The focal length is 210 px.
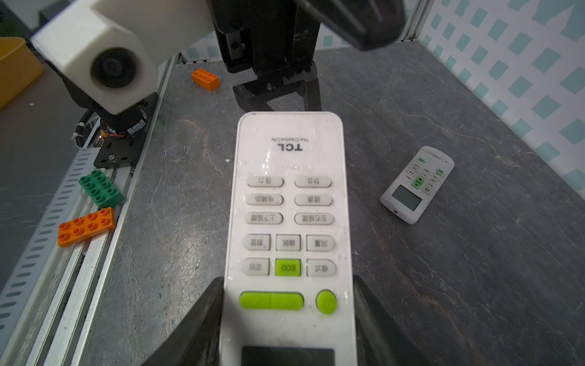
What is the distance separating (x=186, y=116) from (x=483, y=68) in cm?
68.5

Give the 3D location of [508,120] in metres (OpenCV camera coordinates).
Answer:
(0.474, -0.109, 0.438)

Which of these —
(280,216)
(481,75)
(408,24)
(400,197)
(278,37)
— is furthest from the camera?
(408,24)

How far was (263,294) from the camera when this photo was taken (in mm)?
85

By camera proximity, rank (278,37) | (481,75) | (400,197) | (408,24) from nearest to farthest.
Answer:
1. (278,37)
2. (400,197)
3. (481,75)
4. (408,24)

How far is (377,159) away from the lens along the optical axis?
1.208ft

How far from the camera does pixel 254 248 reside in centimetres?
8.9

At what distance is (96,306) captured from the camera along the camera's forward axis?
25.4cm

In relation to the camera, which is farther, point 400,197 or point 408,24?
point 408,24

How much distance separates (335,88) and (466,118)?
0.906 feet

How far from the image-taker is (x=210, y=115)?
17.44 inches

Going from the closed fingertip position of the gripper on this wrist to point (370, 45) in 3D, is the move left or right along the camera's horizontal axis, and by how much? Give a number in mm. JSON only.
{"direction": "right", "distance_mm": 24}

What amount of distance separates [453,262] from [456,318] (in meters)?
0.063

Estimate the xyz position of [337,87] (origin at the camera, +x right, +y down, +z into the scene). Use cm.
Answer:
(11.9, -19.4, 48.7)

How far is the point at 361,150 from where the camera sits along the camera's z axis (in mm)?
380

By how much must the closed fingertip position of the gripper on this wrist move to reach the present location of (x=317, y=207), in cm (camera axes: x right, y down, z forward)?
(1.5, -3.6, 0.0)

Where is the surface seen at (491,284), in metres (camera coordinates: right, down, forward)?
(0.255, 0.128, 0.256)

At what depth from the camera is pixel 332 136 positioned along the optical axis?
104 millimetres

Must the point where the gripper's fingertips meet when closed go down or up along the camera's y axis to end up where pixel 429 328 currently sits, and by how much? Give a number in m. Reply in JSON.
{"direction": "down", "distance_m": 0.114}

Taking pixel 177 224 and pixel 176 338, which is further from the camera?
pixel 177 224

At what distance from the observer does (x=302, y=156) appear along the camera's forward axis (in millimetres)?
101

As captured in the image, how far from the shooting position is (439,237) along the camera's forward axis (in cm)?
28.9

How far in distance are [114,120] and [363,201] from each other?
46.2 cm

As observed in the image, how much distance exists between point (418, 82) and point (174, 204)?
58.0cm

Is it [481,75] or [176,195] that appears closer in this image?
[176,195]

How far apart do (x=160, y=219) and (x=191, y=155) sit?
121 millimetres

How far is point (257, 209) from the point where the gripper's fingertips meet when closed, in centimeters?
3.8
